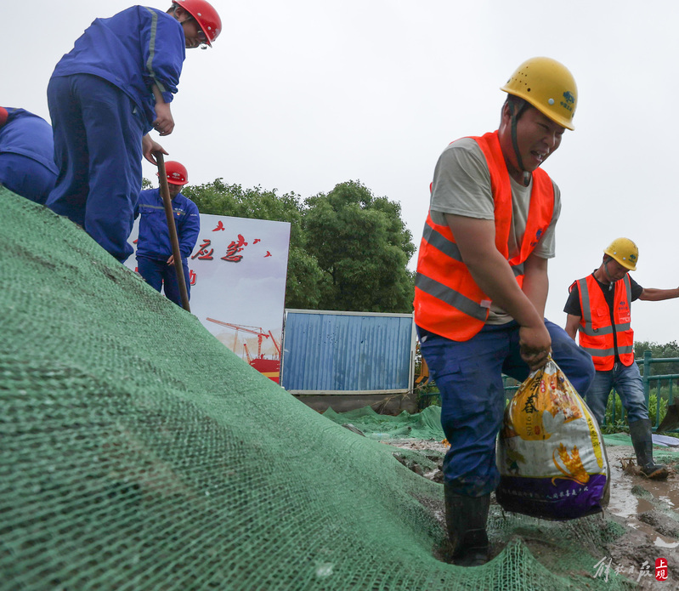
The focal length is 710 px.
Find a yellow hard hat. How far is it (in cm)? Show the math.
Location: (546, 88)
Edge pixels: (517, 67), (574, 111)
Size in the image = √((574 - 517)² + (111 - 67)²) = 72 px
Real size ≈ 25.4 cm
Depth = focal length × real size / size in the image = 710 × 25.4 / 72 = 250.5 cm
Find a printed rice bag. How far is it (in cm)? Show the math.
Location: (551, 451)
Edge pixels: (540, 369), (560, 519)
Size in the image = √((560 - 540)² + (519 - 369)²) = 151 px
Real size ≈ 50.0 cm
Depth = focal length × real size / size in the image = 710 × 50.0 / 151 = 235.1 cm
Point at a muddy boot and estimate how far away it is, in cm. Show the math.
Location: (466, 527)
Edge pixels: (447, 484), (472, 565)
Size in the image = √((472 - 447)² + (565 - 484)²) = 85 px
Real size ≈ 28.3 cm
Depth = focal length × real size / size in the image = 710 × 28.3 / 85 = 236.4 cm
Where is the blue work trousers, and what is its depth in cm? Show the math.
Location: (97, 157)
Edge pixels: (83, 74), (115, 258)
Size in the image = √((115 - 83)² + (258 - 74)²) = 187 px
Real size ≈ 82.7 cm
Depth = focal length × real size / size in the image = 710 × 82.7 / 187 = 314.0 cm
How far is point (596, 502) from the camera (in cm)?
230.3
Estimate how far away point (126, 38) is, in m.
3.291
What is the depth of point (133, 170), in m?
3.259
